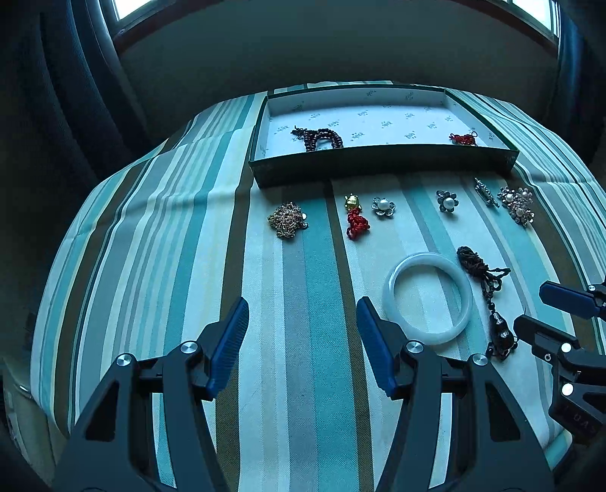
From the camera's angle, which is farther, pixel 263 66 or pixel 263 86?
pixel 263 86

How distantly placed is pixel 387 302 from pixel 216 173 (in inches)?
9.59

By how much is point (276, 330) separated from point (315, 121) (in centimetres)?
29.3

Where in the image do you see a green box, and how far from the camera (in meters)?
(379,167), 0.216 meters

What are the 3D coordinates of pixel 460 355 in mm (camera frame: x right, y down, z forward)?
(106, 74, 118)

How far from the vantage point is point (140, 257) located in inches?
8.20

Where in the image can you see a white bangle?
(427, 299)

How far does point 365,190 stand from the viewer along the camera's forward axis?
0.702 ft

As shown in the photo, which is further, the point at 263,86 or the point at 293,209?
the point at 263,86

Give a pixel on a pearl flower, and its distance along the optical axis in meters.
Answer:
(383, 206), 0.192 meters

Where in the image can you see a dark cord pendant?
[483, 273]

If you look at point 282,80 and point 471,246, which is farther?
point 282,80

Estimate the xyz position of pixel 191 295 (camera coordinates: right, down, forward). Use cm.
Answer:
(-9.3, 4.1, 17.5)

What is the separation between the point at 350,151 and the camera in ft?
0.655

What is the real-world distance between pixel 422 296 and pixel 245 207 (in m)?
0.177

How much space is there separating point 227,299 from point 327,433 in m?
0.120

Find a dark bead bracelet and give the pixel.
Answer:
(318,136)

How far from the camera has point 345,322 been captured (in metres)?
0.147

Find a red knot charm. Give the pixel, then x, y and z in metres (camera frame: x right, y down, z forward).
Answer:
(463, 138), at (0.213, -0.143, 0.232)

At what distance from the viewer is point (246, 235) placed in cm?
20.3

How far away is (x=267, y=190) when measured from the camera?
23.1 centimetres

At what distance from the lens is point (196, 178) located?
27.3cm

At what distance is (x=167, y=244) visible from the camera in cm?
21.2
